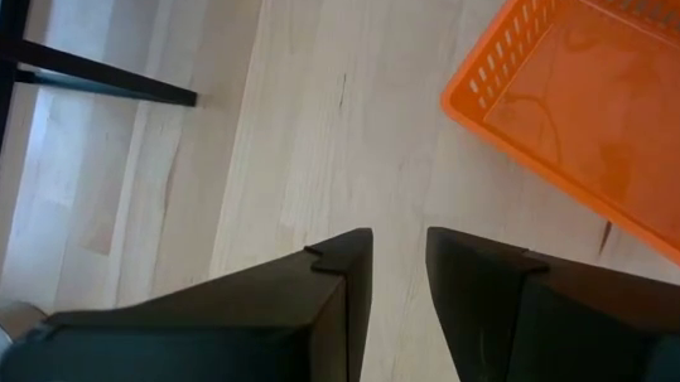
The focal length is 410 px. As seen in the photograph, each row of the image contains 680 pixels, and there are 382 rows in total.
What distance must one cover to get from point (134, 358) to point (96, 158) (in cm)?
35.3

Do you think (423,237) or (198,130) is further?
(198,130)

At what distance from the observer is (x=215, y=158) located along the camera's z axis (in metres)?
0.299

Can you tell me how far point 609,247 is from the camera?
0.212 meters

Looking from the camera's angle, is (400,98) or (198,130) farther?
(198,130)

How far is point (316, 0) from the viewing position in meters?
0.279

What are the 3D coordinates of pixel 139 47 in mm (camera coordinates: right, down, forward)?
(-159, -115, 329)

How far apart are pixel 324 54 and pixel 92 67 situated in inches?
5.50

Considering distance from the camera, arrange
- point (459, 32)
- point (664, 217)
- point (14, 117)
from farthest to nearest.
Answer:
point (14, 117) → point (459, 32) → point (664, 217)

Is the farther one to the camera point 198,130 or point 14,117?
point 14,117

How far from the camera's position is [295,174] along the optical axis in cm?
27.7

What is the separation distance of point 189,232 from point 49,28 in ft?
0.766

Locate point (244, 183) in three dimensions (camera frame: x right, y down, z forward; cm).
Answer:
(-6.7, -0.5, 29.0)

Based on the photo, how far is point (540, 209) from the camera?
0.738 ft

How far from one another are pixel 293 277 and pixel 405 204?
0.197 metres

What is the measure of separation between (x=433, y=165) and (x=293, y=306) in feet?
0.695

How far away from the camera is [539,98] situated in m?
0.226

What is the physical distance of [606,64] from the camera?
21.6 centimetres

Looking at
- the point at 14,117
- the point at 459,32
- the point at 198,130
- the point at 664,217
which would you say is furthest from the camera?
the point at 14,117

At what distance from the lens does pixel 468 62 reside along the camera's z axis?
183mm

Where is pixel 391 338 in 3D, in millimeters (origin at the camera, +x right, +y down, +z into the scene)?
(32, 89, 247)

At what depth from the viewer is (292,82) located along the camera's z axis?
11.10 inches

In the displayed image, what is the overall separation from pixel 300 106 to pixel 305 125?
0.55 inches
